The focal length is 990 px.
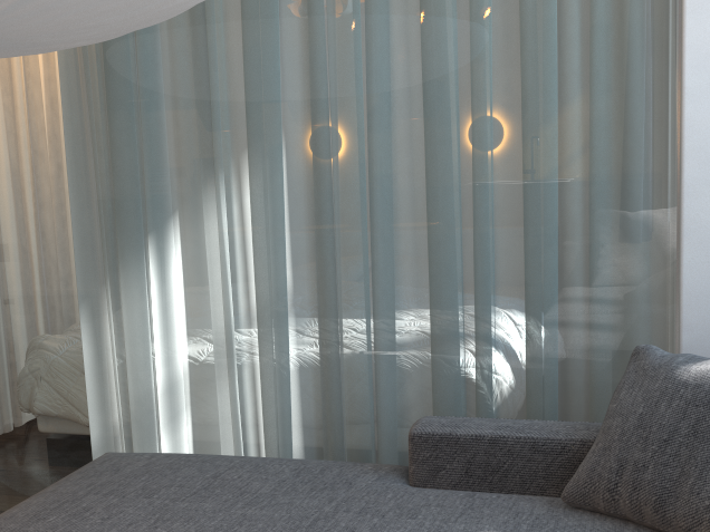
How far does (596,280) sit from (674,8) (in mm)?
673

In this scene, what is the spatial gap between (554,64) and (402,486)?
1.11 m

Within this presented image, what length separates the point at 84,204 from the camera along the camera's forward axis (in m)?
2.94

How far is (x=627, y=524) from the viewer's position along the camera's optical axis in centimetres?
202

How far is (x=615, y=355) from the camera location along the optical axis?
255cm

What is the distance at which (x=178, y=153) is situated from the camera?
2.83 m

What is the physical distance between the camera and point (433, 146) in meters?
2.62

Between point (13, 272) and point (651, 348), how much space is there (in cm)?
191

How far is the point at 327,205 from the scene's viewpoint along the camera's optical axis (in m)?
2.72

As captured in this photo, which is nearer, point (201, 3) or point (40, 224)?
point (201, 3)

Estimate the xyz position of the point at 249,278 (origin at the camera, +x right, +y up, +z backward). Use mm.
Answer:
(-302, -35, -2814)

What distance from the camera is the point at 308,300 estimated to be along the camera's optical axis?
2.77 m

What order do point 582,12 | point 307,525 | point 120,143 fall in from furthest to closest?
point 120,143 → point 582,12 → point 307,525

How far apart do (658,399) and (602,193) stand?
64cm

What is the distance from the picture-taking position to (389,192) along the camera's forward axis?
8.74 feet

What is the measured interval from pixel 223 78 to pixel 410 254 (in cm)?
72

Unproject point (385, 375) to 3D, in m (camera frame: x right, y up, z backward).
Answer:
(0.08, -0.30, -2.73)

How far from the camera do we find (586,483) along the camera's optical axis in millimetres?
2078

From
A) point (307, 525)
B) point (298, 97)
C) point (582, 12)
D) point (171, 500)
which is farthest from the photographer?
point (298, 97)

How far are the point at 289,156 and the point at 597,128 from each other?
816 mm

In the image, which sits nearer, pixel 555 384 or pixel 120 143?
pixel 555 384

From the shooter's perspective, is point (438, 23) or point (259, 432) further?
point (259, 432)

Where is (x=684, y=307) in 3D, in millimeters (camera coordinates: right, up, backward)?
(814, -104, -2485)
